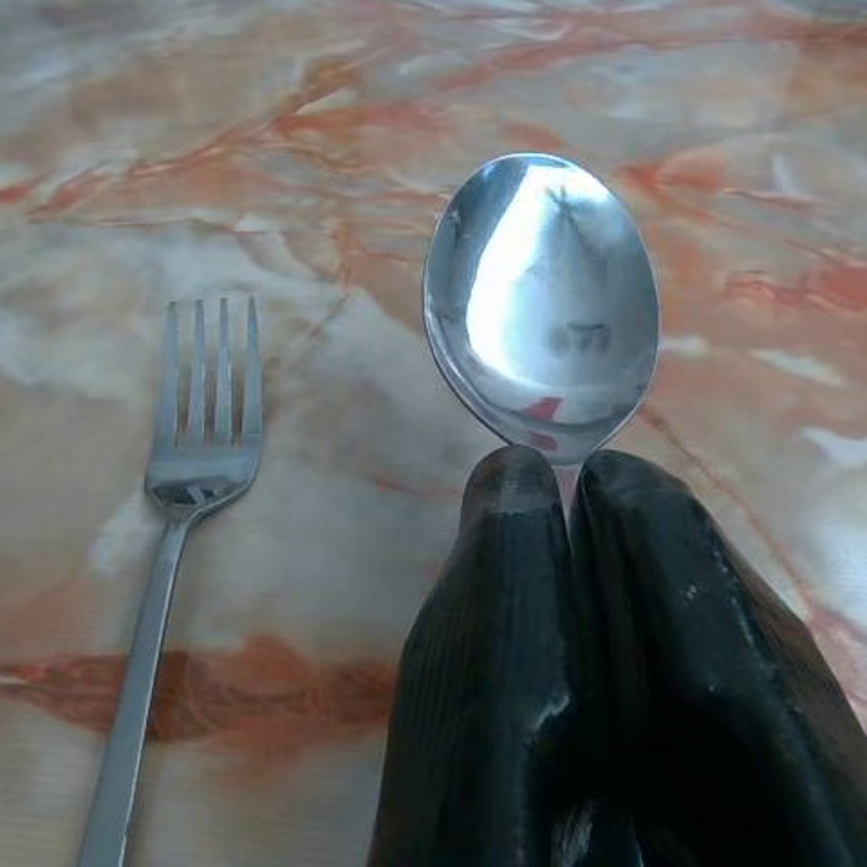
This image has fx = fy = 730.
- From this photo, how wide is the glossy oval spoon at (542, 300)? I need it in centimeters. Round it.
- approximately 5 cm
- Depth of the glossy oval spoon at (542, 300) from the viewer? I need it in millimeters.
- approximately 126 mm
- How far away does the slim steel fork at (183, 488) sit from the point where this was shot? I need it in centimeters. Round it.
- approximately 15 cm
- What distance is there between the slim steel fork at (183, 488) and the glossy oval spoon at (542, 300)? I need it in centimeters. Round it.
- approximately 8 cm
